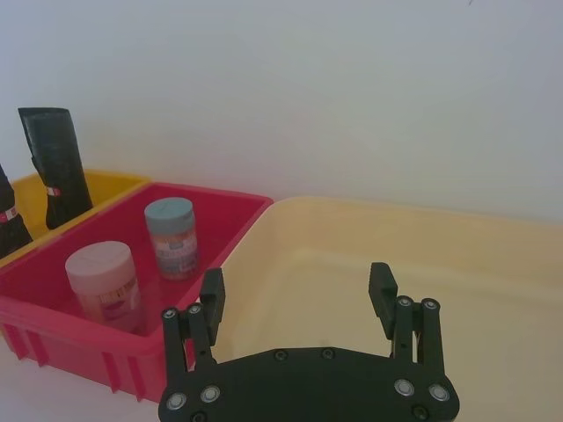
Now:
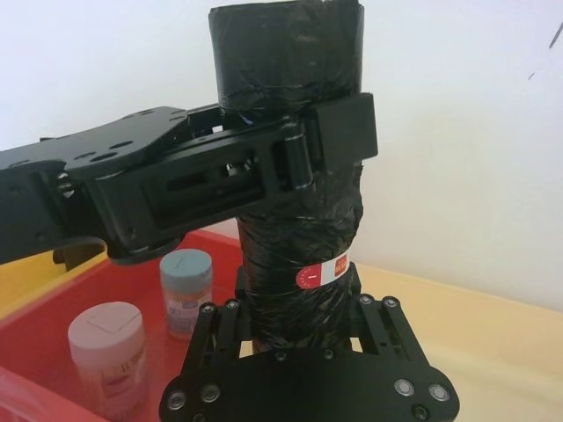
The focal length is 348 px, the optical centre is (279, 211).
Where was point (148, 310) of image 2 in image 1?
[140, 260]
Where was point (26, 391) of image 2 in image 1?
[34, 312]
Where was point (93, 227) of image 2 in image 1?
moved
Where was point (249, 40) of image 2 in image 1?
moved
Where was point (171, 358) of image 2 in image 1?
[164, 295]
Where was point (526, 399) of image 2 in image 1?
[484, 298]
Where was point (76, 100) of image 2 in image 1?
[49, 72]
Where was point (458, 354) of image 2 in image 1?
[427, 270]
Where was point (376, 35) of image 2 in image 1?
out of view
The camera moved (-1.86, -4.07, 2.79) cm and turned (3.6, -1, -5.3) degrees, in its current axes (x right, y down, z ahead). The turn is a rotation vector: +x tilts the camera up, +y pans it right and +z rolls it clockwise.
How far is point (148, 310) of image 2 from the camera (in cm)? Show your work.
In image 1: (140, 260)
Lens distortion: small
Without the rotation = (140, 260) rotated by (-3.6, 1, 5.3) degrees = (141, 269)
Disparity in y = 269 - 310 = -41 px
Pixels from centre = 269 - 211 = 58 px
Depth = (focal length · move down - pixels from centre · move ahead) / disparity = (348 · (-4.07) - 58 · 2.79) / (-41) = (-1416.36 - 161.82) / (-41) = -1578.18 / (-41) = 38.5 cm
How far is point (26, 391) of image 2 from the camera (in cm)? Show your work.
In image 1: (34, 312)
Lens distortion: small
Without the rotation = (34, 312) rotated by (-3.6, 1, 5.3) degrees = (29, 312)
Disparity in y = 312 - 391 = -79 px
Pixels from centre = 312 - 211 = 101 px
Depth = (focal length · move down - pixels from centre · move ahead) / disparity = (348 · (-4.07) - 101 · 2.79) / (-79) = (-1416.36 - 281.79) / (-79) = -1698.15 / (-79) = 21.5 cm
